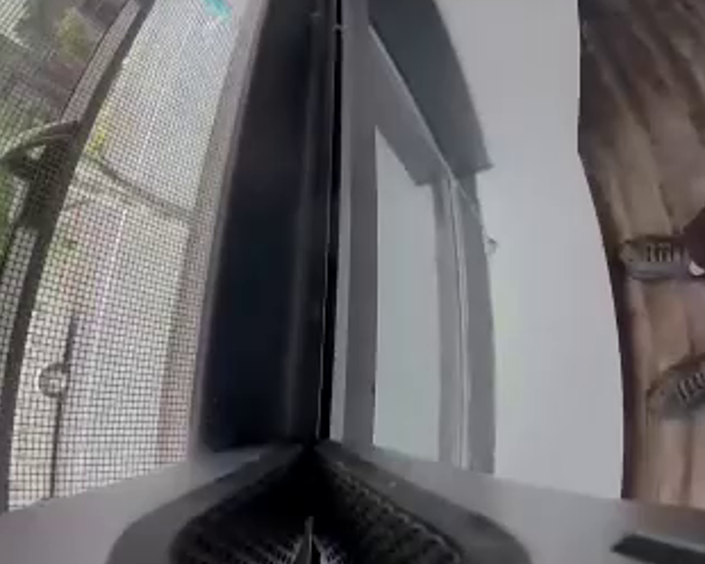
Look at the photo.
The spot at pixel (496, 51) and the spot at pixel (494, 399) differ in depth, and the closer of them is the spot at pixel (496, 51).
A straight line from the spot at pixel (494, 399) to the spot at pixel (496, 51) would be 79cm long.
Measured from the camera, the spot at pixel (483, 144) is 88cm away.
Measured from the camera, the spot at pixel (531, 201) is 89cm away.
